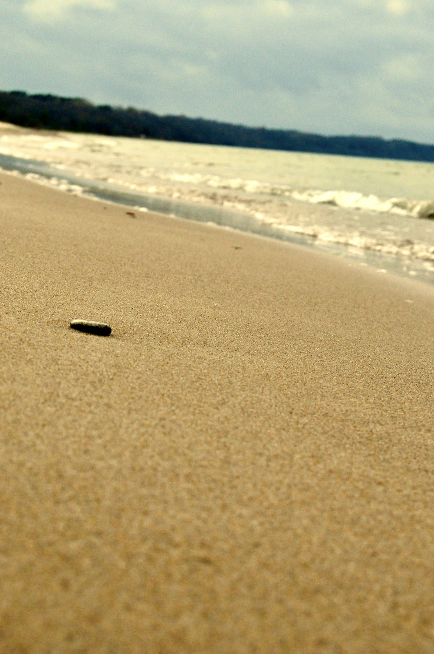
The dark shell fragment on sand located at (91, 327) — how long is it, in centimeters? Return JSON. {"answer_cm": 4.2}
